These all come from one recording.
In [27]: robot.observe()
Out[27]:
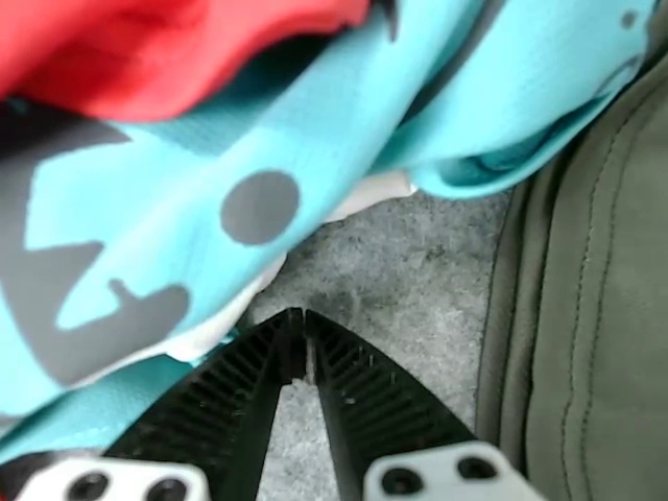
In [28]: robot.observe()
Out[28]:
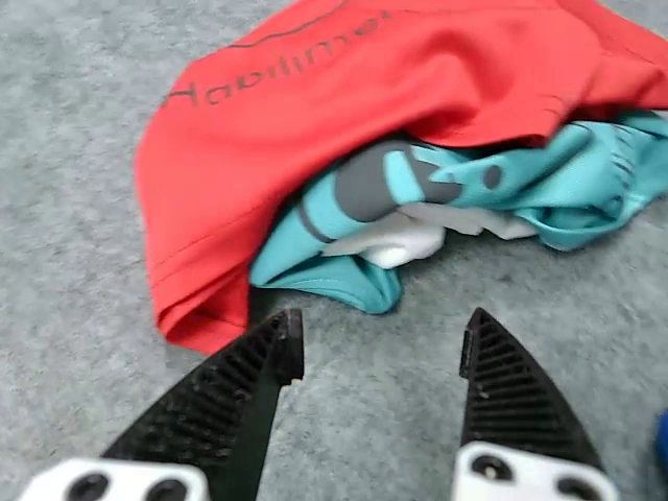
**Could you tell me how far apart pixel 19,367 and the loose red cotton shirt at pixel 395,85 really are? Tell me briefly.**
Looks like 0.190 m.

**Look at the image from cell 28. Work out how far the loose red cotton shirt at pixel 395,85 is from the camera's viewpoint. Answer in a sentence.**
It's roughly 0.179 m from the lens.

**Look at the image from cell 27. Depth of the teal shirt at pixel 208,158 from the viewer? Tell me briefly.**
Looks like 0.067 m.

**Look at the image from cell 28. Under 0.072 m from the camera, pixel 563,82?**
No

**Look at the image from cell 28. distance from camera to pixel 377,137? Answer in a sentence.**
Its depth is about 0.174 m.

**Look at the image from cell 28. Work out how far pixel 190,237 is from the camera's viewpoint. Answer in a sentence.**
Its depth is about 0.176 m.

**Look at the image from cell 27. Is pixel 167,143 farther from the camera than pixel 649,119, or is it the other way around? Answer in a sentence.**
It's pixel 649,119.

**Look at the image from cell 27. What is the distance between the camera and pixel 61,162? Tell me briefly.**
Roughly 0.067 m.

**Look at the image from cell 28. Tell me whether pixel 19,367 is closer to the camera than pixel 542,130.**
No

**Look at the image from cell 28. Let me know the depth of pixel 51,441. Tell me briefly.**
Maybe 0.189 m.

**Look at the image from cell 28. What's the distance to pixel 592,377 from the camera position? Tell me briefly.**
0.211 m, roughly.

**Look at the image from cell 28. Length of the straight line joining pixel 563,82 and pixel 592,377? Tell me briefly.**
Roughly 0.128 m.

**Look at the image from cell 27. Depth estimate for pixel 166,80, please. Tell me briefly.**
About 0.066 m from the camera.

